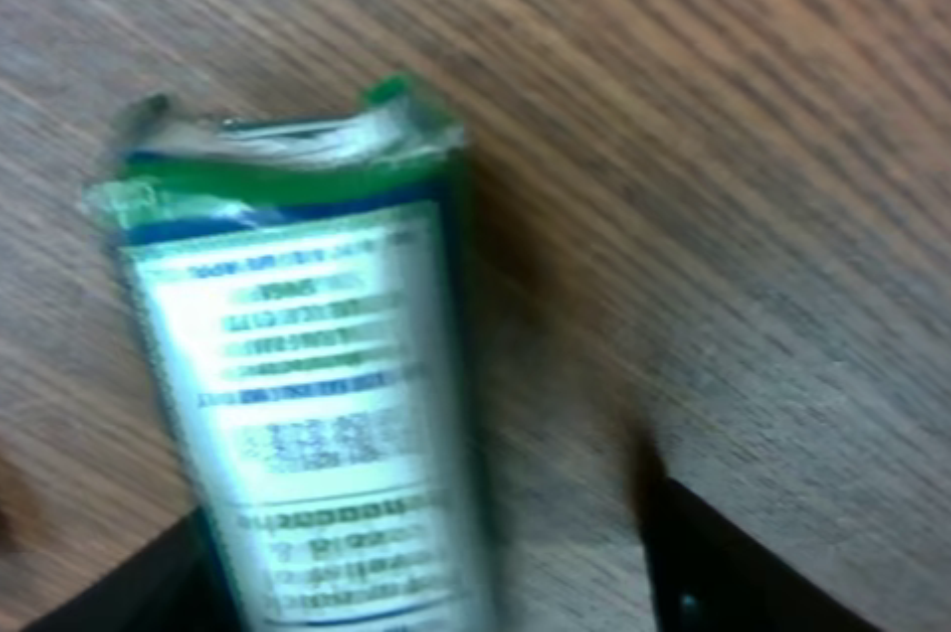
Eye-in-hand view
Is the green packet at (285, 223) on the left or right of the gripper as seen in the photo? Left
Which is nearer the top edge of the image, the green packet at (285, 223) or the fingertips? The green packet at (285, 223)
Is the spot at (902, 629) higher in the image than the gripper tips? No
